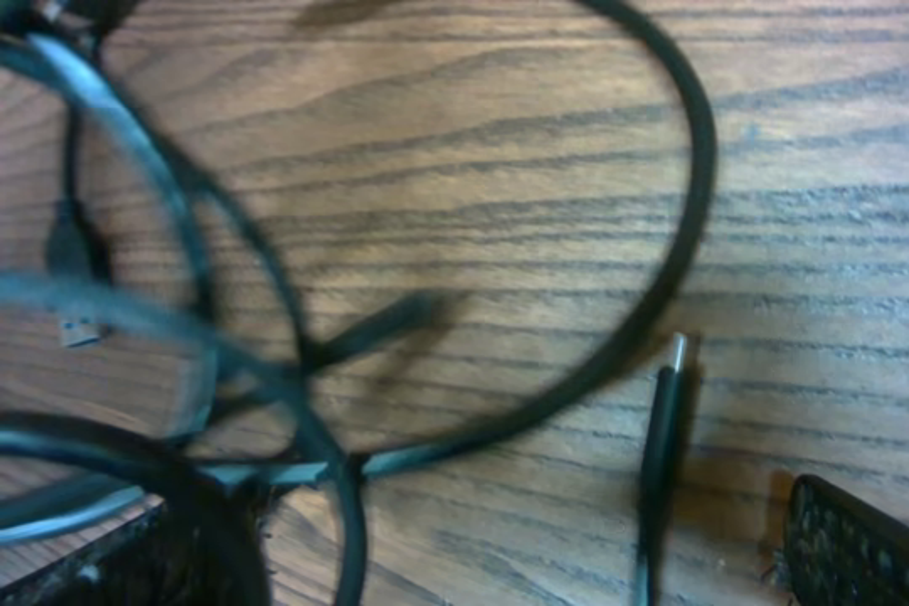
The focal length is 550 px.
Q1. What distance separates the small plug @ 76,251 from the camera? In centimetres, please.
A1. 18.2 cm

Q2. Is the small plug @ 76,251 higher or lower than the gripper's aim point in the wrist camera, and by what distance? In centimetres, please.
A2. Up by 1.0 cm

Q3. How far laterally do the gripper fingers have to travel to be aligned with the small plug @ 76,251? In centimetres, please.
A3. Left by 15.5 cm

